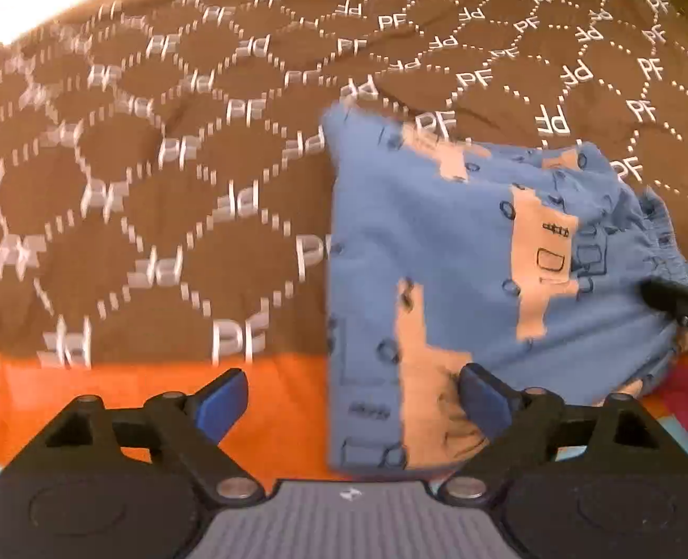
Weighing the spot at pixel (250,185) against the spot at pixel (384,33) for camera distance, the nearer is the spot at pixel (250,185).
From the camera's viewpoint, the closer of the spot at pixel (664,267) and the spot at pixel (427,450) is the spot at pixel (427,450).
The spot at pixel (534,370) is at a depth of 154 mm.
